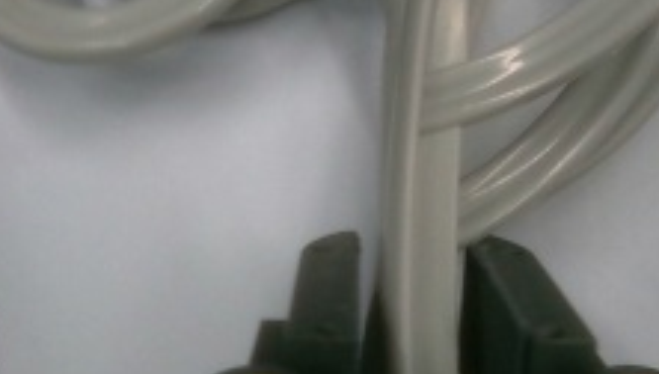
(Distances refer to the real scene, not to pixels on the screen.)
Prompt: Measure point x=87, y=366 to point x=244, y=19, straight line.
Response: About 3.0 in apart.

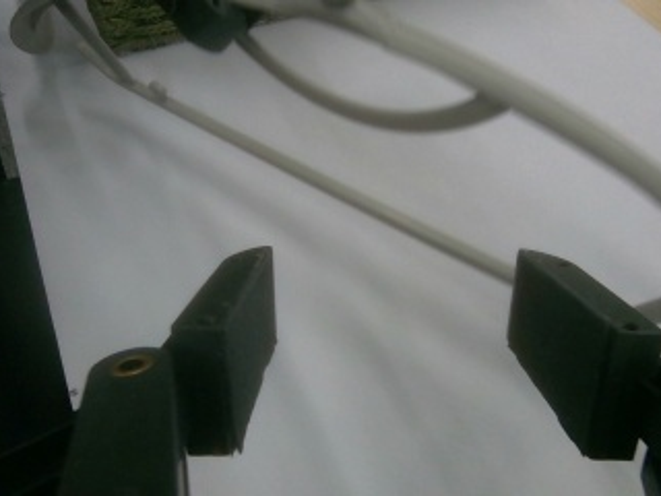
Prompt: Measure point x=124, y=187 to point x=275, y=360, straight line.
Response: About 5.2 in apart.

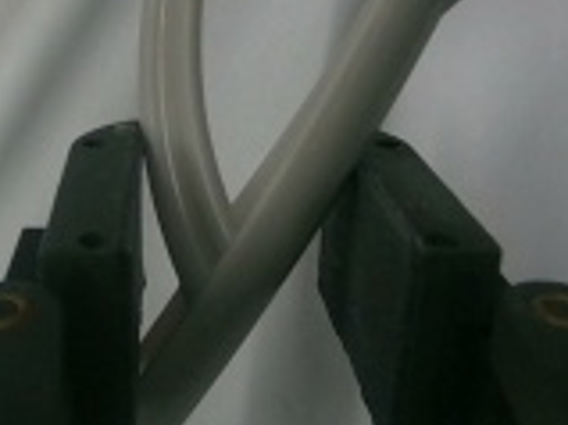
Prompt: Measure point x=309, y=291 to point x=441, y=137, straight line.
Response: About 1.4 in apart.

